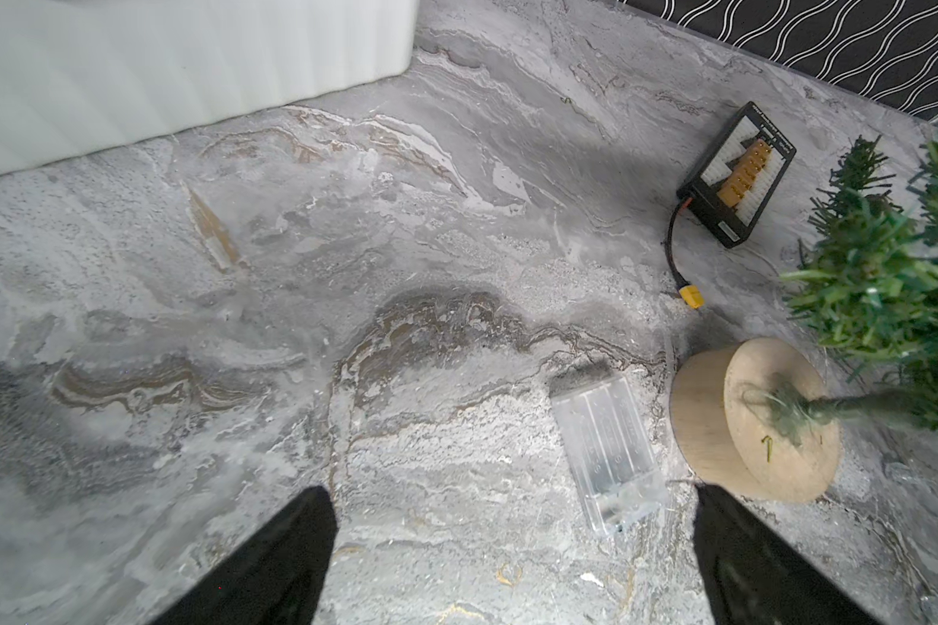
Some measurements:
Tell me the sideways distance I'd have to cover to line up with the black connector board at pixel (738, 175). Give it in mm. -> 194 right
Along the approach vector, what's the offset from the TCP to the black connector board at pixel (738, 175) (mm)? Digits only. -> 289
Which way, up or down in the wrist camera picture, should the jaws move so they point straight at the black connector board at pixel (738, 175)? -> up
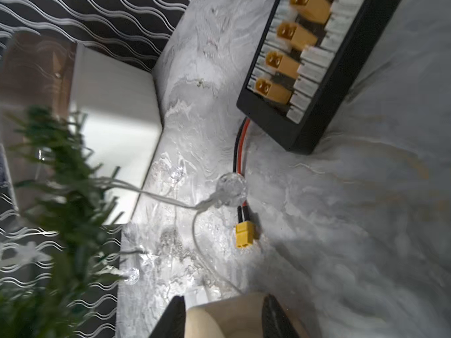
Tell me the sideways distance I'd have to cover to line up with the black connector board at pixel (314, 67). Give it in mm. -> 44 right
Along the approach vector, what's the offset from the TCP to the black connector board (mm)? Digits only. -> 65
Which way, up or down in the wrist camera picture, should the jaws move so they point straight at the black connector board? -> up
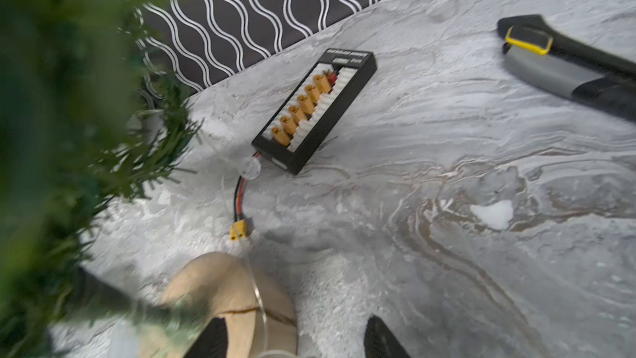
Tell me the sideways distance I'd have to cover to line up with the black connector board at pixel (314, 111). Give it in mm. -> 12 right
Along the approach vector, what's the offset from the TCP to the black connector board (mm)? Digits only. -> 215
Which way, up or down in the wrist camera picture, should the jaws move so they point straight at the black connector board? -> up
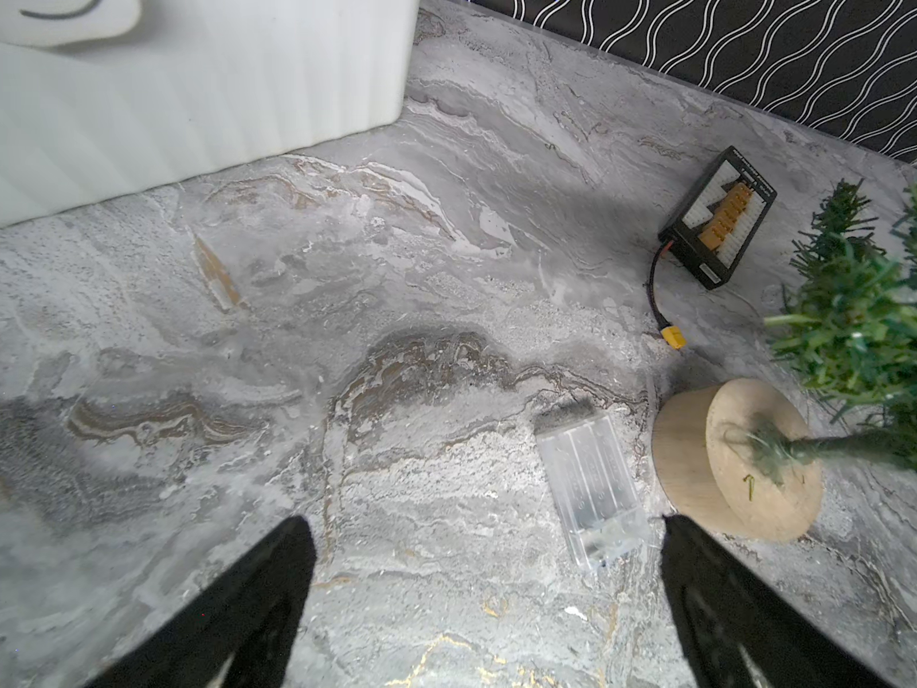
Tell me the sideways distance I'd have to cover to line up with the black connector board at pixel (719, 224). Give it in mm. -> 208 right
Along the approach vector, what's the offset from the TCP to the black connector board at pixel (719, 224) (mm)? Digits only. -> 287
